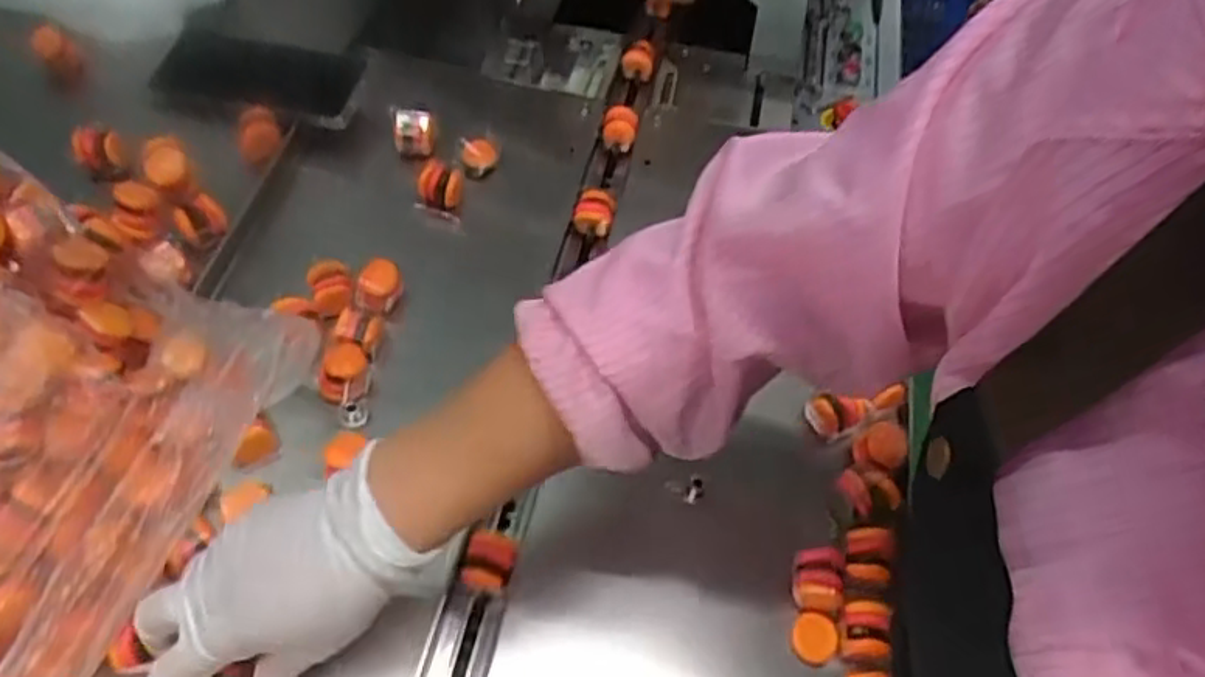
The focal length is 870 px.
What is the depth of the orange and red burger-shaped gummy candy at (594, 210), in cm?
70.5
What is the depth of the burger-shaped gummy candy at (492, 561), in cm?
52.4
